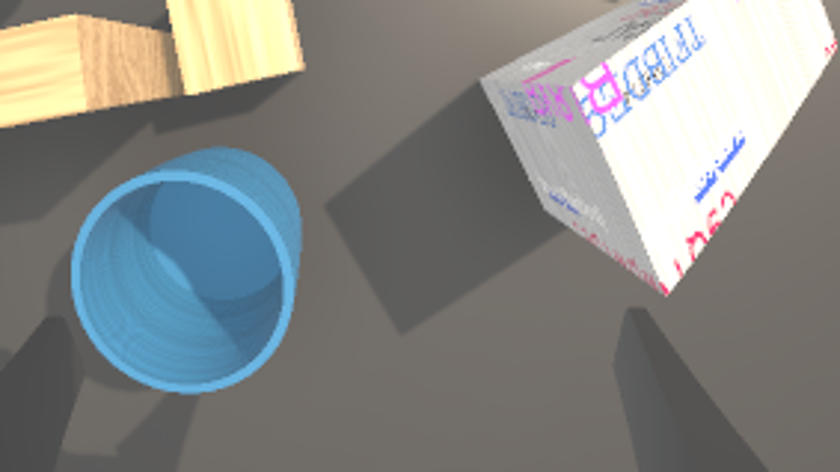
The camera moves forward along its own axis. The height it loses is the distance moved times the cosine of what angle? 14°
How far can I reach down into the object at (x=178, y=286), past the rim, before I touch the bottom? 7 cm
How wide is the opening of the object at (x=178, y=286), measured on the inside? 6 cm
